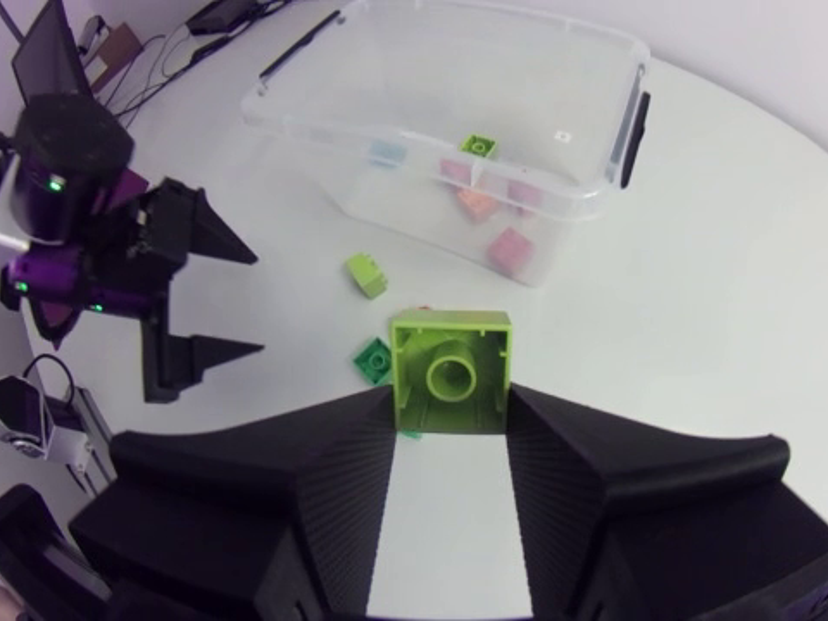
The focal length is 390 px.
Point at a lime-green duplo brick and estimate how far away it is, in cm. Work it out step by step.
Pixel: (449, 344)
Edge pixels: (394, 370), (508, 373)
Apparent size = sqrt((508 - 394)**2 + (373 - 370)**2) = 114 px
True size ~ 3.0 cm
Distance from the camera = focal length * true size / apparent size = 390 * 3.0 / 114 = 10.3 cm
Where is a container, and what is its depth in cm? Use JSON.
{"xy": [457, 106], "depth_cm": 38.2}
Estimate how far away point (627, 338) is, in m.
0.325
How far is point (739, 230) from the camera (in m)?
0.353
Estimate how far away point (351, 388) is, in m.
0.336
